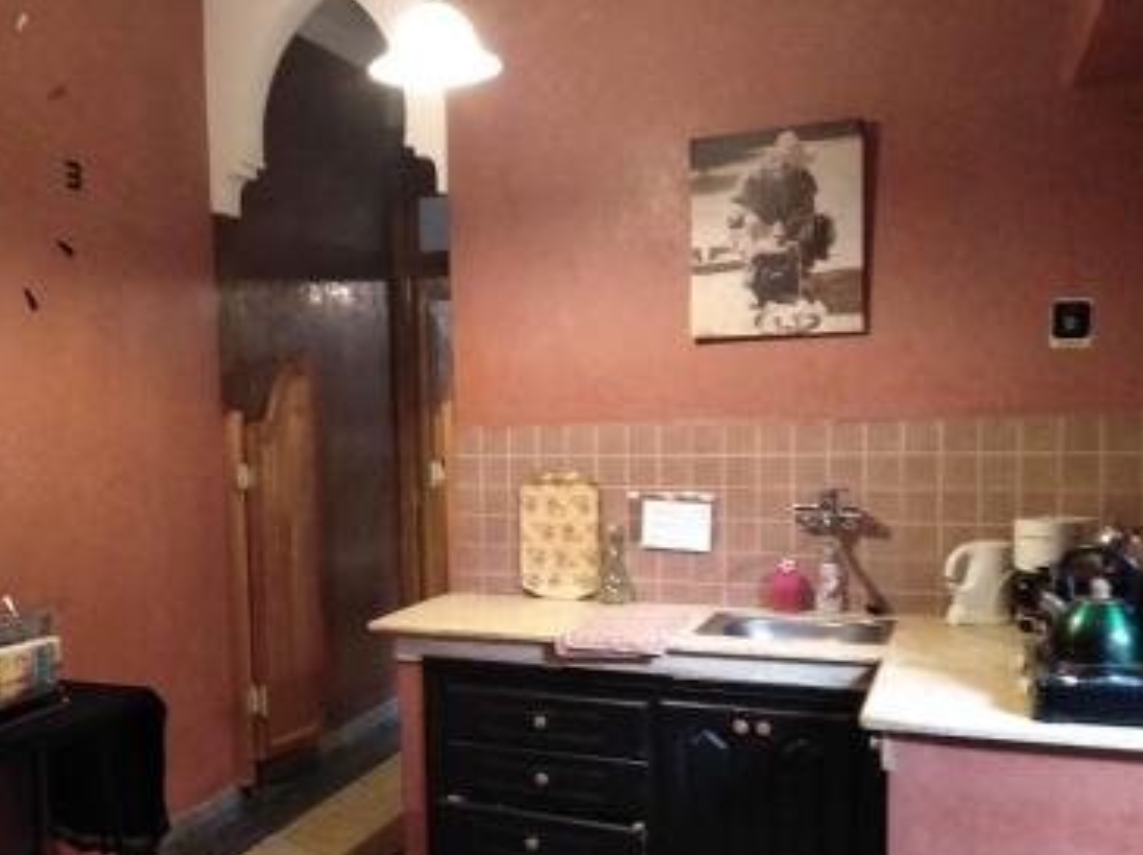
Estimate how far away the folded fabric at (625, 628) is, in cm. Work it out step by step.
Endpoints: (562, 632), (687, 631)
Actual size ≈ 31.3 cm
Apparent size = √((687 − 562)² + (632 − 631)²) = 125 px
Focal length ≈ 1220 px
Depth = focal length × actual size / apparent size = 1220 × 31.3 / 125 = 305.5 cm
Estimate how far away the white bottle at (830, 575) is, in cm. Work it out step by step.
Endpoints: (834, 547), (831, 613)
Actual size ≈ 18.1 cm
Apparent size = √((834 − 831)² + (613 − 547)²) = 66 px
Depth = focal length × actual size / apparent size = 1220 × 18.1 / 66 = 334.6 cm
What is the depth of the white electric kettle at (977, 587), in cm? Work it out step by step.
Endpoints: (977, 539), (977, 625)
Actual size ≈ 21.4 cm
Apparent size = 625 − 539 = 86 px
Depth = focal length × actual size / apparent size = 1220 × 21.4 / 86 = 303.6 cm
